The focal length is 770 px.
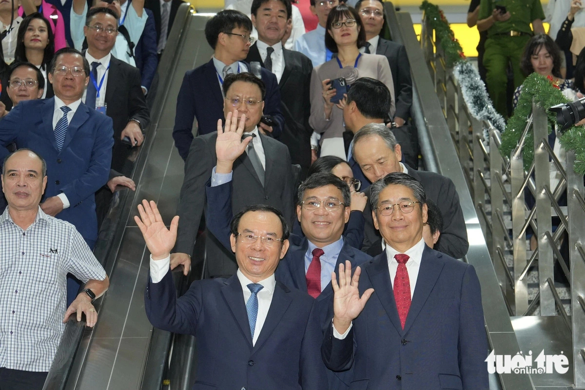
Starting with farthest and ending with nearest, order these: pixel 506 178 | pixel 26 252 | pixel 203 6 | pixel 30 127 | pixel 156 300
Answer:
1. pixel 203 6
2. pixel 506 178
3. pixel 30 127
4. pixel 26 252
5. pixel 156 300

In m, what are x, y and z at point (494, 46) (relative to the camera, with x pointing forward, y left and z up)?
(8.55, -2.24, 1.65)

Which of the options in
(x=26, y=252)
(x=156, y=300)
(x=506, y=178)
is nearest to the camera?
(x=156, y=300)

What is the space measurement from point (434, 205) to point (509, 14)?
5.15m

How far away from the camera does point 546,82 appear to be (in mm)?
5172

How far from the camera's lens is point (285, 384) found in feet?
11.3

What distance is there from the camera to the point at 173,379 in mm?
4164

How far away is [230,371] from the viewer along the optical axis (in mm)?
3414

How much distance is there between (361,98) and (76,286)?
2305 millimetres

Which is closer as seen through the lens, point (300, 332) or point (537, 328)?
point (300, 332)

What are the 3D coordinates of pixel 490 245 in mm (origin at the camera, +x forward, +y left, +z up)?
(6652, -1715, -437)

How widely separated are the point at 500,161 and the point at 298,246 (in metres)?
2.81

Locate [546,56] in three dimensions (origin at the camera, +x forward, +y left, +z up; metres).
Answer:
(7.13, -2.36, 1.28)

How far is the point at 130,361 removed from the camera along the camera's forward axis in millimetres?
3957

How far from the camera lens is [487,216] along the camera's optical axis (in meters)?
6.50

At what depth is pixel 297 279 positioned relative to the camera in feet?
13.1

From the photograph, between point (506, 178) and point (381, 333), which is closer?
point (381, 333)

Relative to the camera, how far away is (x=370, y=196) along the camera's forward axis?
3861 millimetres

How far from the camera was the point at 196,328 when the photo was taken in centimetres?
355

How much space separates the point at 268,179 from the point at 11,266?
1557 millimetres

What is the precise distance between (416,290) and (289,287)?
0.60 meters

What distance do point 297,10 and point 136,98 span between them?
2.57m

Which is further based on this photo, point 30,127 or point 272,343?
point 30,127
